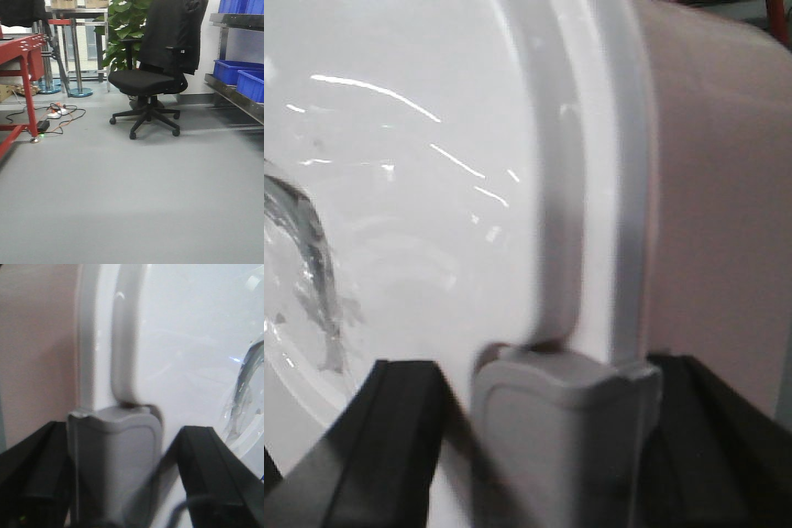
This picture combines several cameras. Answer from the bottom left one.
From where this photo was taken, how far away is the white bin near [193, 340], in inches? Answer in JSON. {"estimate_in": 4}
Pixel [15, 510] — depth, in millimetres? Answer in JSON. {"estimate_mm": 75}
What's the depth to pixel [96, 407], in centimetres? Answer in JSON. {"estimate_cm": 9}
